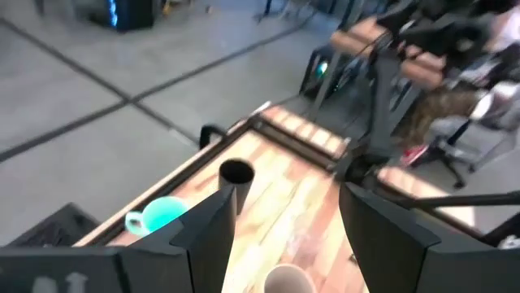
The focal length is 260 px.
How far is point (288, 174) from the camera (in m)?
0.759
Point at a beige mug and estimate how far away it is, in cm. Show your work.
Pixel: (288, 280)
Endpoints: (265, 278), (310, 278)
Apparent size = 310 - 265 = 45 px
Actual size ≈ 7.4 cm
Depth = focal length · actual size / apparent size = 260 · 7.4 / 45 = 42.8 cm
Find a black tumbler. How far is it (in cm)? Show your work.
Pixel: (236, 170)
Endpoints: (218, 180), (248, 190)
Apparent size = √((248 - 218)² + (190 - 180)²) = 32 px
Actual size ≈ 6.6 cm
Depth = focal length · actual size / apparent size = 260 · 6.6 / 32 = 53.6 cm
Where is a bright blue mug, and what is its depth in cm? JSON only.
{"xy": [166, 207], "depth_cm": 51.0}
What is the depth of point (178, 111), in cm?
215.0
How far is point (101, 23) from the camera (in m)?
2.971
